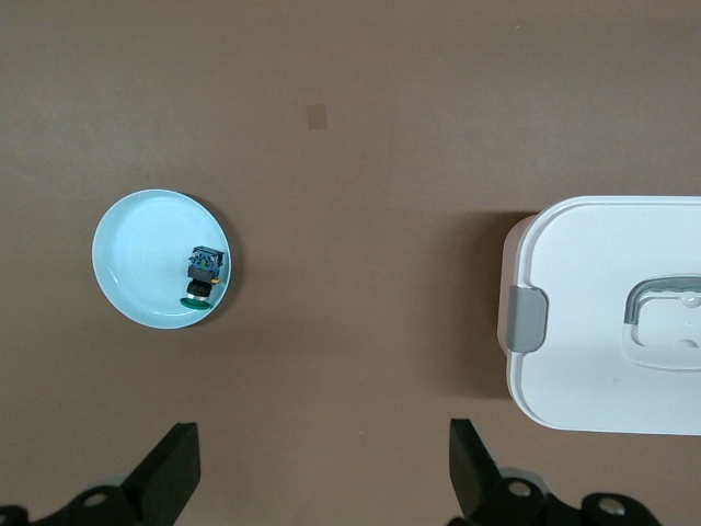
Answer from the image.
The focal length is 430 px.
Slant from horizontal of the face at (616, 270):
2 deg
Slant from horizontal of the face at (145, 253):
1 deg
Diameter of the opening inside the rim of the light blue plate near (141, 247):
17.3 cm
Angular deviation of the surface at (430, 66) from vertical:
90 deg
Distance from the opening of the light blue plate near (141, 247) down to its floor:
1.5 cm
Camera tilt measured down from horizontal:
81 deg
